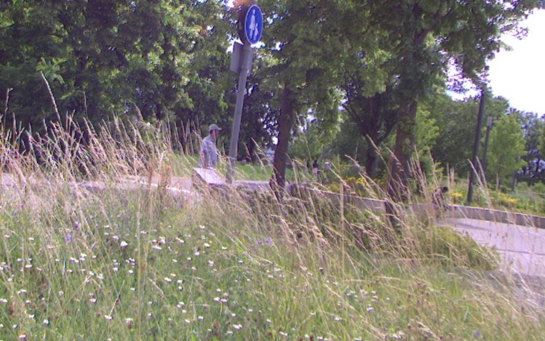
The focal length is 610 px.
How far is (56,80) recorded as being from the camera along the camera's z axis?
659 inches

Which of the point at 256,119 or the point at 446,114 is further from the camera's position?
the point at 446,114

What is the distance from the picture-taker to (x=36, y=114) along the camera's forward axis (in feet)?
53.2

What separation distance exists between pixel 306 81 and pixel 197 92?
24.6 m

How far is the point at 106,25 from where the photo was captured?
58.2 ft

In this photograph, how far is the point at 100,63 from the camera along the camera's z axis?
16854 mm

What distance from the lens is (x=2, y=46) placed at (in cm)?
1603

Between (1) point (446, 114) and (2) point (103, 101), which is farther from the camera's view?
(1) point (446, 114)

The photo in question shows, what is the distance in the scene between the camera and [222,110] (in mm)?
41563

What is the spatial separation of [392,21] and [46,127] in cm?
921

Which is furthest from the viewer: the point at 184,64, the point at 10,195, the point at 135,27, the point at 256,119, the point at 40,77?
the point at 256,119

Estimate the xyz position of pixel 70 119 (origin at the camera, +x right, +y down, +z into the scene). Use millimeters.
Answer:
(-5458, -1316, 15741)

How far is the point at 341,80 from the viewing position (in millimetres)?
13813

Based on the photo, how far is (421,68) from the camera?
40.4 ft

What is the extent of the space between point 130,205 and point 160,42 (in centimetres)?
1351

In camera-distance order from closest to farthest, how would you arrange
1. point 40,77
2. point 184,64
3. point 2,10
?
point 40,77 < point 2,10 < point 184,64

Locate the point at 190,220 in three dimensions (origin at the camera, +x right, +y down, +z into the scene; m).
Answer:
(-0.76, 0.44, 5.57)

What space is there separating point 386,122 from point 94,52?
16080mm

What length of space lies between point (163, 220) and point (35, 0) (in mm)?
14113

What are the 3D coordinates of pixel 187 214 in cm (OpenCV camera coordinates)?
(-73, 36, 515)

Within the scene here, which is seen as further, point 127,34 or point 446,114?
point 446,114

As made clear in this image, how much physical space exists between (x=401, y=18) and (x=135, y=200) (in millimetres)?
7947

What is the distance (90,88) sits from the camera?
17019 mm
